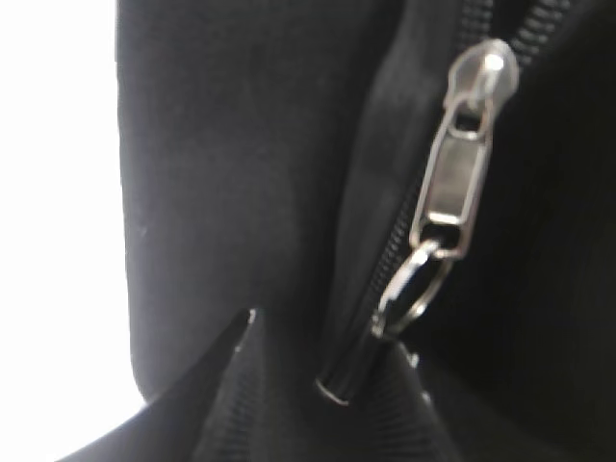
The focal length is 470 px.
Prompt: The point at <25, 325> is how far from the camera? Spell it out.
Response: Nine inches

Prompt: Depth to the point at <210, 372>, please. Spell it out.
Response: Three inches

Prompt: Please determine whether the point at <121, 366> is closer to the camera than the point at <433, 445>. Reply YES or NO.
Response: NO

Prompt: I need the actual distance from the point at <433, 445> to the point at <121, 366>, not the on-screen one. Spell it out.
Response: Seven inches

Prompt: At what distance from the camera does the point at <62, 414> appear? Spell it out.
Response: Seven inches

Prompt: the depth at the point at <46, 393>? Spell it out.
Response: Eight inches

